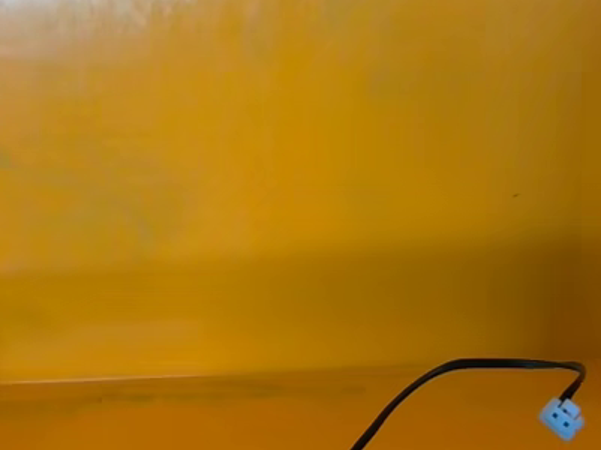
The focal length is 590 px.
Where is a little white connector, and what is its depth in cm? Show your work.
Pixel: (561, 417)
Opposite edges: (548, 403), (577, 431)
Size in pixels = sqrt((577 - 548)^2 + (431 - 403)^2) = 40 px
True size ≈ 1.4 cm
Distance = focal length * true size / size in pixels = 590 * 1.4 / 40 = 20.6 cm
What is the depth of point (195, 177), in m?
0.21
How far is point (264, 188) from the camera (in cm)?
21.4
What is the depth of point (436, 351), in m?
0.24
